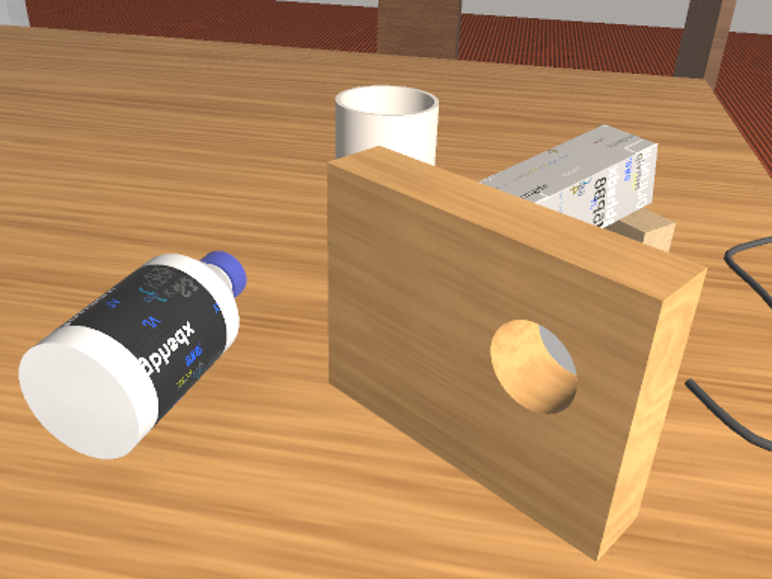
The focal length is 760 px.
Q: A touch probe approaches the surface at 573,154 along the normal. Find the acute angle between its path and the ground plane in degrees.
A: 80°
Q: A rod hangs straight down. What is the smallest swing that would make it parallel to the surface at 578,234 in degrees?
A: 90°
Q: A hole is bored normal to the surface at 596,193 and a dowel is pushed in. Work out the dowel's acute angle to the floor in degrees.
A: 0°
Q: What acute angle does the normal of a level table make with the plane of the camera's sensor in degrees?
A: 31°
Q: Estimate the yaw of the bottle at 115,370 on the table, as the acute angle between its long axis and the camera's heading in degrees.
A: 19°
